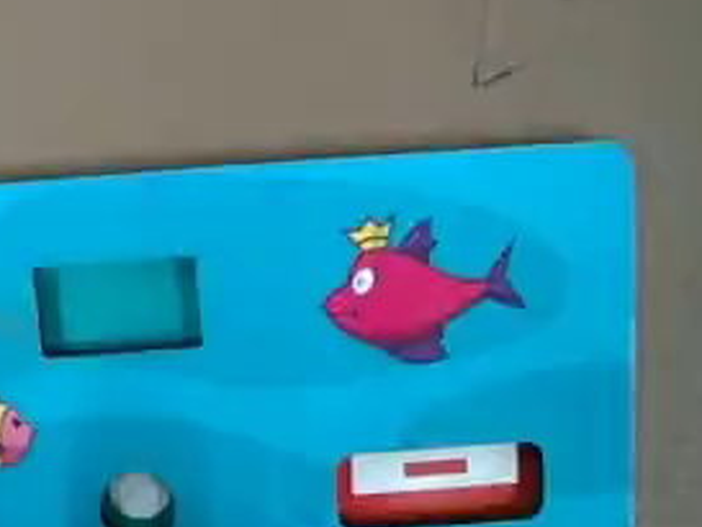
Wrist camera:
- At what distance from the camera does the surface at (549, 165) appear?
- 16.2 cm
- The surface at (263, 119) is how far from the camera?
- 15.8 cm
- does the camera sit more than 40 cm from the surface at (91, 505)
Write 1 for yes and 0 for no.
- 0
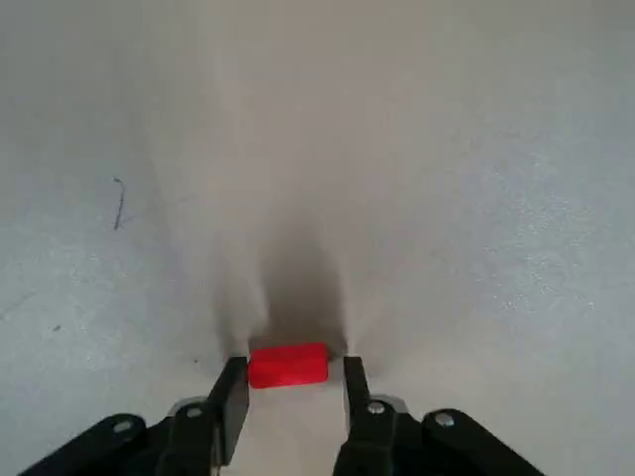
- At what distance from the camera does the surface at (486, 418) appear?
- 16.9 cm
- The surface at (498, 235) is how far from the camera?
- 15.2 cm
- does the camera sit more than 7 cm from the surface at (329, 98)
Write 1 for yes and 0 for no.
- 1
